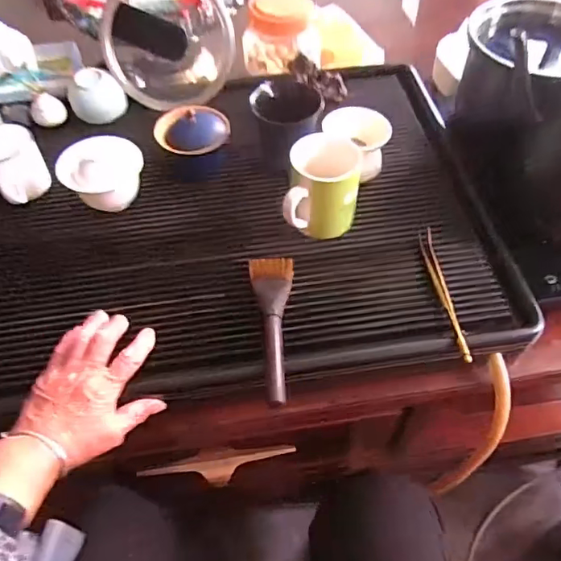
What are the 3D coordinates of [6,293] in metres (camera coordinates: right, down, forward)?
(-0.424, 0.023, 0.783)

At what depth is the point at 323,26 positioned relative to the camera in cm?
81.5

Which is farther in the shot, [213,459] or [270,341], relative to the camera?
[213,459]

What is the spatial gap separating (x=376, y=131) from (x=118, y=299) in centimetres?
50.2

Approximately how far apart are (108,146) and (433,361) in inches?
17.05

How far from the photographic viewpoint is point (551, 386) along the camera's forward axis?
0.79 meters

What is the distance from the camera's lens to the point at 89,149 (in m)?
0.58

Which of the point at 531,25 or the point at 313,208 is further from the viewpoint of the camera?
the point at 531,25

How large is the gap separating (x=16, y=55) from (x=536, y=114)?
27.63 inches

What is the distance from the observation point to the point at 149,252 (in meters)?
0.85

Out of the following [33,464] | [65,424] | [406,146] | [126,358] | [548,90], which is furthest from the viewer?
[406,146]

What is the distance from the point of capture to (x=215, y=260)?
0.87m

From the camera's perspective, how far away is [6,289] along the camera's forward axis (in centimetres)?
78.0

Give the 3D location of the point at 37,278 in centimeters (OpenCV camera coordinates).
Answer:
(-38.4, -0.1, 79.9)

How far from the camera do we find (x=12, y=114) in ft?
2.31

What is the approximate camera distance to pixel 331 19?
815 mm

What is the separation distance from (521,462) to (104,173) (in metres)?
0.82

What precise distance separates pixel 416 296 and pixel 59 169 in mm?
423

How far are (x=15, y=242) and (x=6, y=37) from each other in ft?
0.96

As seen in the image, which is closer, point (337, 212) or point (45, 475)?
point (45, 475)

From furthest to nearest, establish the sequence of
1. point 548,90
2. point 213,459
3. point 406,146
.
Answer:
point 406,146 > point 213,459 > point 548,90

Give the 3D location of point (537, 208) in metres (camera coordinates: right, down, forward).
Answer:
(0.279, -0.075, 0.565)

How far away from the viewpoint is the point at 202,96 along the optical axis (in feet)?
2.44
